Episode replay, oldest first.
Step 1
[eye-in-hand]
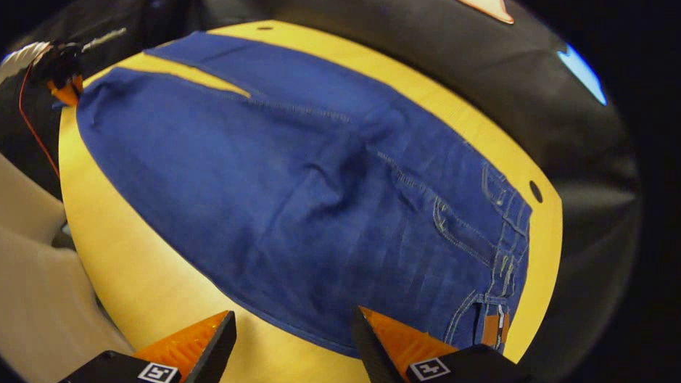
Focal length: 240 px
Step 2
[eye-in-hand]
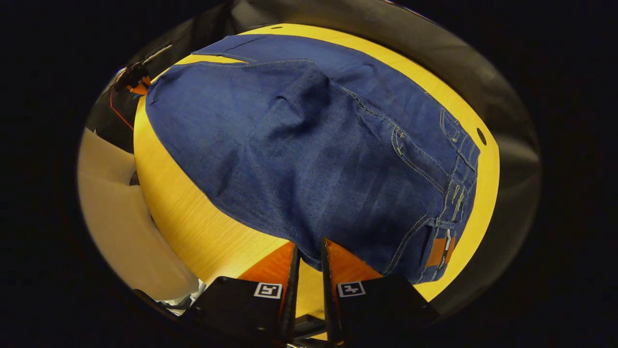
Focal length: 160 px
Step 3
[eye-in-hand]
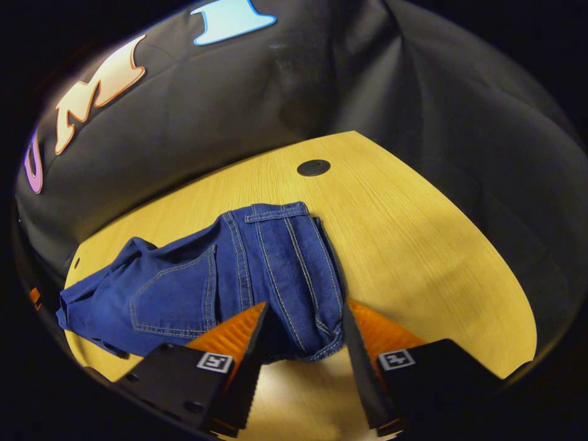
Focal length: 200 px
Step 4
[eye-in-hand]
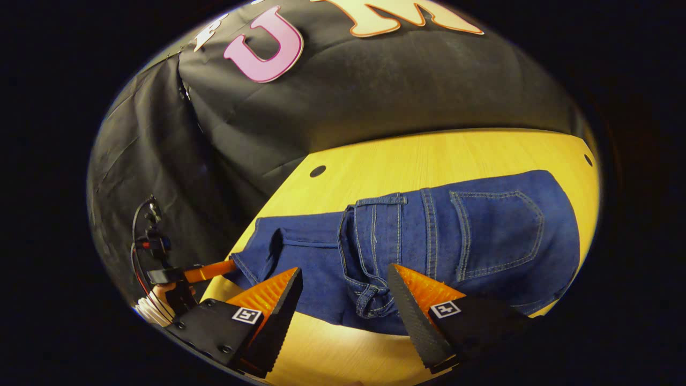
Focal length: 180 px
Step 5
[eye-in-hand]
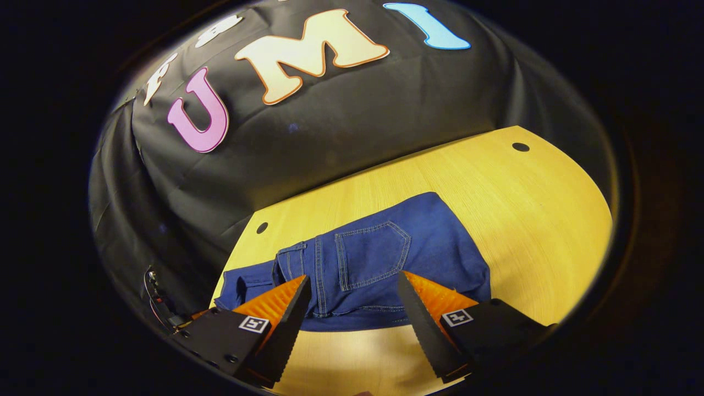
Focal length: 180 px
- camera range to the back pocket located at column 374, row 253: 26.9 cm.
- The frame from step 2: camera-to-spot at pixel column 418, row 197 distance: 15.6 cm.
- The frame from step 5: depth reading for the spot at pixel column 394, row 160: 52.5 cm.
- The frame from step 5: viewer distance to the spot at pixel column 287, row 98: 35.8 cm.
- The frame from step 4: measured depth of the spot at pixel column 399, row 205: 22.1 cm.
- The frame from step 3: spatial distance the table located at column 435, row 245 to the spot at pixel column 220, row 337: 21.0 cm.
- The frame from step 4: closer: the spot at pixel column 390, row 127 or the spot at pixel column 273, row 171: The spot at pixel column 390, row 127.
